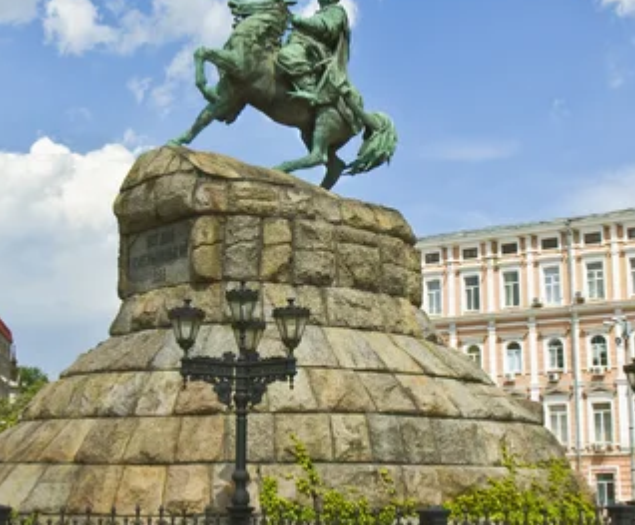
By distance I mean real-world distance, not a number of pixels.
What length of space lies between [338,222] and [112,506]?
5.58 metres

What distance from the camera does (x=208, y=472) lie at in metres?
13.5

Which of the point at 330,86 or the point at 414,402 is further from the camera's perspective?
the point at 330,86

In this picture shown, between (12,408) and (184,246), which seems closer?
(184,246)

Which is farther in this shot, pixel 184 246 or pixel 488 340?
pixel 488 340

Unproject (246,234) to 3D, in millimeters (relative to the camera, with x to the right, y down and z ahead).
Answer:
(-942, -372, 16136)

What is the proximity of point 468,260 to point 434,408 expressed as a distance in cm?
5155

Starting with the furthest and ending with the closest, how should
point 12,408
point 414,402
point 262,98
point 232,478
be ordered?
point 12,408, point 262,98, point 414,402, point 232,478

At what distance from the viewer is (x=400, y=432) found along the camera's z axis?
1475 cm

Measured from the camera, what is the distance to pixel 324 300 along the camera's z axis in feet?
54.2

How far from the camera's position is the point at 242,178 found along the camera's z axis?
16.3 metres

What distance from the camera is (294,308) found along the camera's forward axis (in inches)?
512

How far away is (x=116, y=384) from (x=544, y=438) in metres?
5.89

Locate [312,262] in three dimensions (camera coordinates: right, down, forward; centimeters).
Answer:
(-7, 0, 1656)

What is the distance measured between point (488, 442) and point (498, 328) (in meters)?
49.8

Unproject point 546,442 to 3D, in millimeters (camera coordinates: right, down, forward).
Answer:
(3107, 2440, 16697)

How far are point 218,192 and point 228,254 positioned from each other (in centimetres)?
84

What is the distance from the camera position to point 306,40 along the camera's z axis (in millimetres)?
18269

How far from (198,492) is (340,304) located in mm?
4167

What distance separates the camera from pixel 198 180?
16148 millimetres

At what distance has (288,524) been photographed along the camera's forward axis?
12.8 metres

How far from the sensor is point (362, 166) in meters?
18.9

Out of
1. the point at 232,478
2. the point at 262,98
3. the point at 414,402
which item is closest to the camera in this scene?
the point at 232,478
